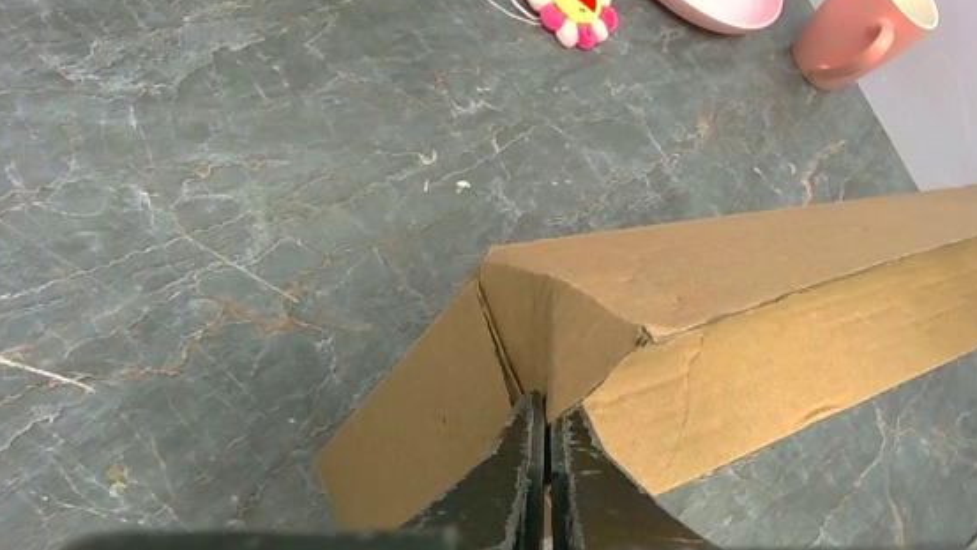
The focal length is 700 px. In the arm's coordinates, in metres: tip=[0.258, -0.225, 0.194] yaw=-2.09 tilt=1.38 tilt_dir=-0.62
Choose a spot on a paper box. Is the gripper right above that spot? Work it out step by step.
Paper box: at (772, 359)
Going straight down, the gripper lands at: (549, 412)
Offset right in the image ≈ 0.093 m
Offset up in the image ≈ 0.041 m
Image right, in the arm's axes = (cos(yaw), sin(yaw)) = (cos(-2.09), sin(-2.09)) = (-0.496, -0.868)
Image up, in the arm's axes = (-sin(yaw), cos(yaw)) = (0.868, -0.496)
Move = offset right × image right + offset up × image up = 0.093 × (-0.496, -0.868) + 0.041 × (0.868, -0.496) = (-0.011, -0.101) m
New position = tip + move = (0.258, -0.225) + (-0.011, -0.101) = (0.247, -0.326) m
Length of the move = √((-0.011)² + (-0.101)²) = 0.102 m
Lined up (within 0.02 m)? 0.102 ≥ 0.02, so no
